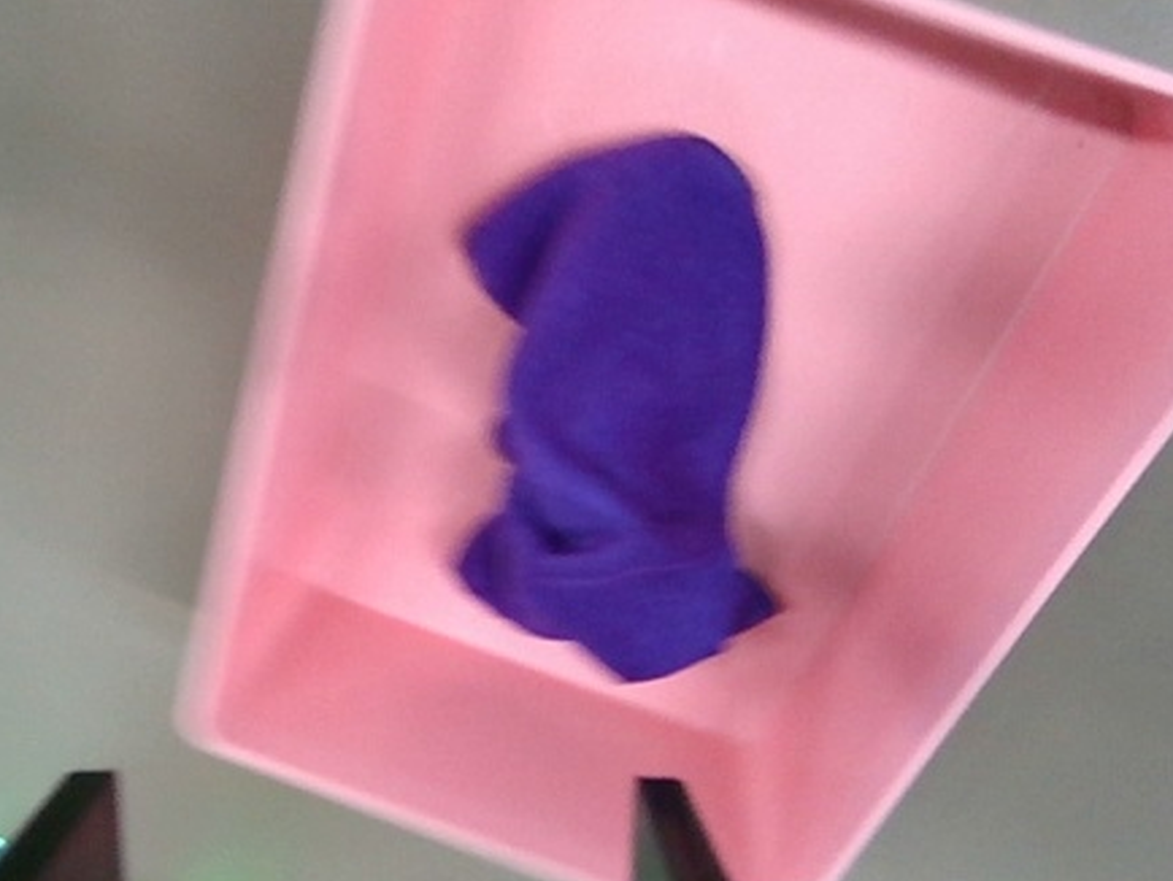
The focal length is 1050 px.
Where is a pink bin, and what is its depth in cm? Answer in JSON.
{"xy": [1033, 233], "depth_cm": 34.9}
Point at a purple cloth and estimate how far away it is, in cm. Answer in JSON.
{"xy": [625, 255], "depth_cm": 35.2}
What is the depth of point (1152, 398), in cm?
27.1
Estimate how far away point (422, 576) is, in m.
0.466
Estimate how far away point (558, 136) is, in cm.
36.6
